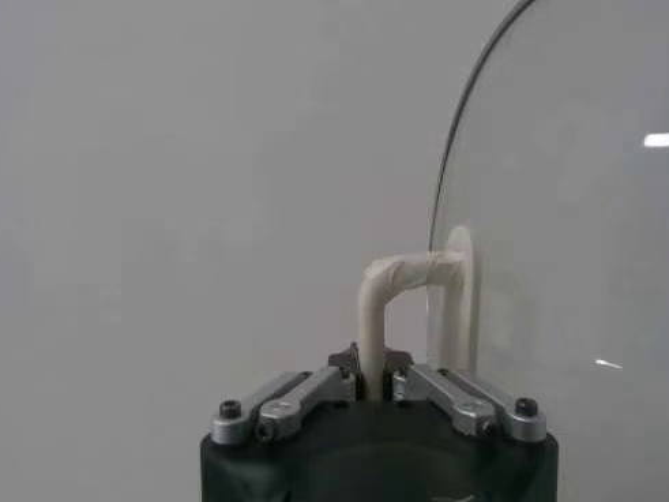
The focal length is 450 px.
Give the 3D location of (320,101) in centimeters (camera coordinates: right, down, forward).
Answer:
(-1.3, -14.6, 43.9)

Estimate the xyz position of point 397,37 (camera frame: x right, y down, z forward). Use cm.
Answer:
(6.1, -20.5, 43.0)

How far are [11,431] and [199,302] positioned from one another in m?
0.242

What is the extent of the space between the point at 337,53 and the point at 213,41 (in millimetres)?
129

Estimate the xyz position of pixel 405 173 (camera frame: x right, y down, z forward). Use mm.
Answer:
(68, -73, 426)

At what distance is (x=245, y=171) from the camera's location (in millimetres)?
447

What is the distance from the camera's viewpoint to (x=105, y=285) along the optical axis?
0.463 m

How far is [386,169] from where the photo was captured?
428 mm

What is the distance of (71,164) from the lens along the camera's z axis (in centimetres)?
47.2

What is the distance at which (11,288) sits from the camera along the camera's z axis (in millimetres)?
471

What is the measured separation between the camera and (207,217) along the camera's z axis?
1.479 feet

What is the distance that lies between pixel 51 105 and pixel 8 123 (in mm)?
50

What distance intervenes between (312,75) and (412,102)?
0.101m

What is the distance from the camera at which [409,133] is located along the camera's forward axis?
0.427 m

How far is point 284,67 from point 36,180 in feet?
0.944

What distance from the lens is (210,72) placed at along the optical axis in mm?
456

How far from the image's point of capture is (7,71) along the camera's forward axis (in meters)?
0.483

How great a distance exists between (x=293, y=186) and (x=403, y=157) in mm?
110
